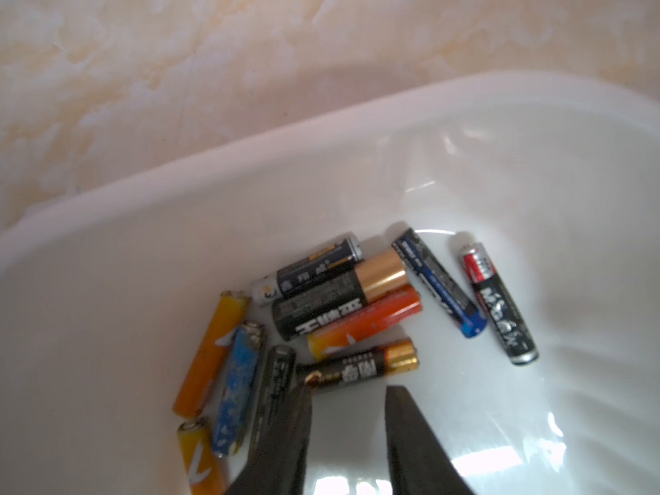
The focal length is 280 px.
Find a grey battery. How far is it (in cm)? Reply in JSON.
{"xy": [338, 256], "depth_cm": 9.9}
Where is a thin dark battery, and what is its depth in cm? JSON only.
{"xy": [392, 358], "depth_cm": 9.7}
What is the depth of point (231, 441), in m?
0.10
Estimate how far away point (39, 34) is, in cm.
12.0
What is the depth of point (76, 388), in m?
0.11
